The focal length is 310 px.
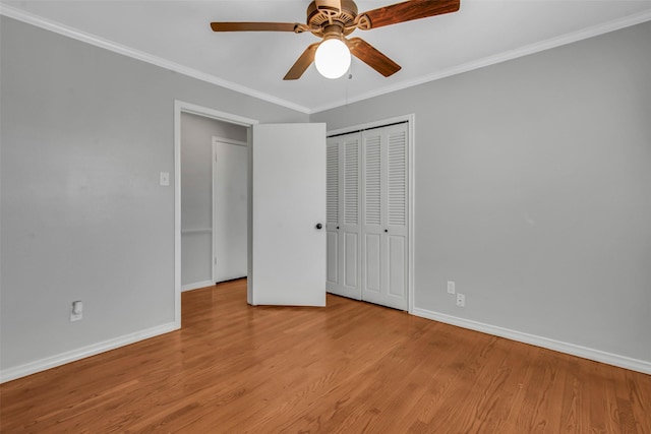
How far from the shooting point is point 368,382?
195cm

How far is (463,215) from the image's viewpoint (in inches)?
111

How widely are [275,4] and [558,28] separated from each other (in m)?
2.02

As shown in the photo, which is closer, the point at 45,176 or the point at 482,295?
the point at 45,176

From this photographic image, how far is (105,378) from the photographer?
202 cm

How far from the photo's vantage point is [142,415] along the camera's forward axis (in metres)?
1.65

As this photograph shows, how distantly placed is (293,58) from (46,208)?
219cm

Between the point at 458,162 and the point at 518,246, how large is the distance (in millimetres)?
894

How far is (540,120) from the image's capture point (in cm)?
243

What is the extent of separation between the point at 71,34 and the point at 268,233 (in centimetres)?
229

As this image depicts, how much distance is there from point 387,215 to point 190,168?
2730 millimetres

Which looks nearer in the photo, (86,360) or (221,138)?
(86,360)

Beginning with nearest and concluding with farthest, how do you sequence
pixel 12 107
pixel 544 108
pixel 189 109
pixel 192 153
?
pixel 12 107, pixel 544 108, pixel 189 109, pixel 192 153

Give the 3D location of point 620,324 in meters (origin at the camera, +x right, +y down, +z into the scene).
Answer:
(2.06, 0.75, 2.14)

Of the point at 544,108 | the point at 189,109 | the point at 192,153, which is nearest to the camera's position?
the point at 544,108

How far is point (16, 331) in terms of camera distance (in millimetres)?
2025

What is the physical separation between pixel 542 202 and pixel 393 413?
1940 mm

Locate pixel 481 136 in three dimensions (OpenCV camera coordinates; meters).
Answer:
(1.38, -0.71, 2.72)

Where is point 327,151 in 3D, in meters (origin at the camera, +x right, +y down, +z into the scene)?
(0.02, -0.83, 3.92)

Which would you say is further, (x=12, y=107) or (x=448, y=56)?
(x=448, y=56)

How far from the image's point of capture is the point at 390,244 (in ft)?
11.0

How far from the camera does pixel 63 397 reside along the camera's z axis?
5.94ft

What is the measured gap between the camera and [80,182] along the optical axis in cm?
229
